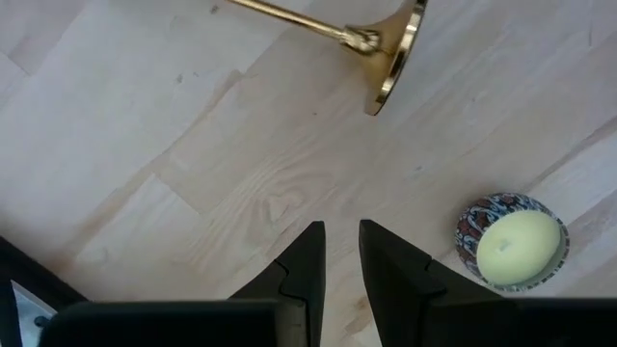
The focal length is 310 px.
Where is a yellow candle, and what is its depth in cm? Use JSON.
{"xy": [519, 241], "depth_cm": 19.8}
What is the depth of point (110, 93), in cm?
20.3
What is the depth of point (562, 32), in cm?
19.0
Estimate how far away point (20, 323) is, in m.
0.225
